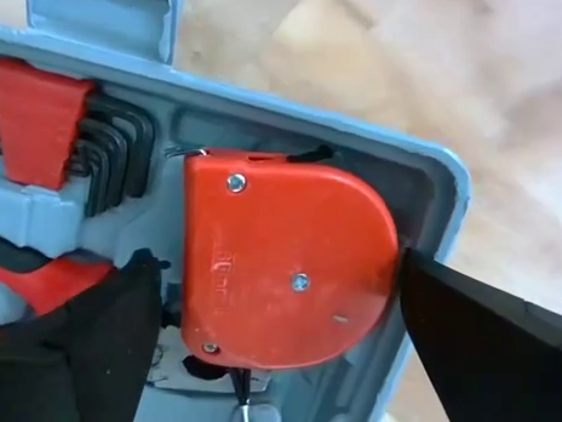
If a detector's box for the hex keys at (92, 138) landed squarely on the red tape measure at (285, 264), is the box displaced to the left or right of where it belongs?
Right

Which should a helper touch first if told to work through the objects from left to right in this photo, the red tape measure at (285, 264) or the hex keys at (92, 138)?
The hex keys

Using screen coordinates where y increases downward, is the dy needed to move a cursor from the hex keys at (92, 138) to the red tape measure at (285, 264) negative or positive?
Positive

